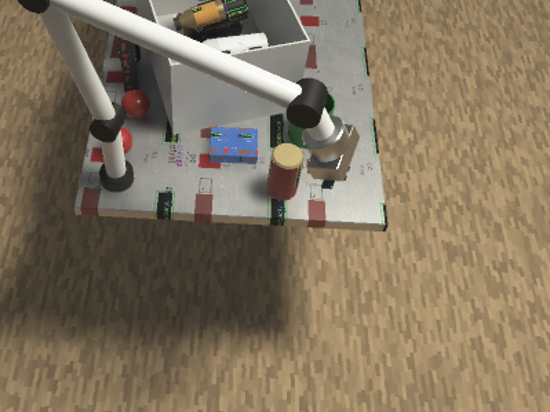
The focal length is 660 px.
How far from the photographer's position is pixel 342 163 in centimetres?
111.6

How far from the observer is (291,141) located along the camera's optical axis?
151.7cm

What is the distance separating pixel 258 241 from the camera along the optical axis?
6.769 ft

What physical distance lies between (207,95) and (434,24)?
1574 millimetres

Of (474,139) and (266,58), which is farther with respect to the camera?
(474,139)

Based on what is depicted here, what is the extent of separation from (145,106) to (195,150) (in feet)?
0.497

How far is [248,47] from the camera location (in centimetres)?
146.8

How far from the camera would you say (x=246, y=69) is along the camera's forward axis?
102.2 cm

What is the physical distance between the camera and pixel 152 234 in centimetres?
203.7

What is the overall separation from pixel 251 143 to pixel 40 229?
88.5cm

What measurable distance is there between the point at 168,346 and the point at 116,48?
82.3cm

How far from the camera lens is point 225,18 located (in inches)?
59.42

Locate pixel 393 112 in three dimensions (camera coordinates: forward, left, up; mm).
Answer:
(2412, -423, 336)

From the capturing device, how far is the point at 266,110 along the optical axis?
5.034 feet

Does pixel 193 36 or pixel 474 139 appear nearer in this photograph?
pixel 193 36

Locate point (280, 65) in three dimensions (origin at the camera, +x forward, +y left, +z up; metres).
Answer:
(1.420, -0.012, 0.302)
